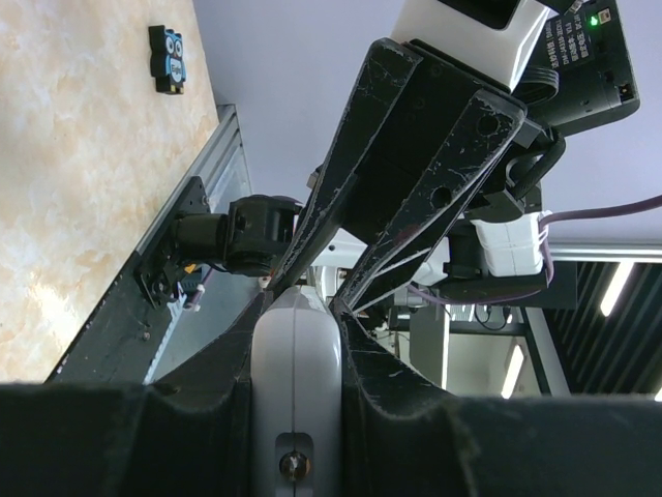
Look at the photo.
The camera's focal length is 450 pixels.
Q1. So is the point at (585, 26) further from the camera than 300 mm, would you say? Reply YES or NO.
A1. NO

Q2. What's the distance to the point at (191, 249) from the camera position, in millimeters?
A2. 520 mm

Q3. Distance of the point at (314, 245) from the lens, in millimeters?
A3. 197 mm

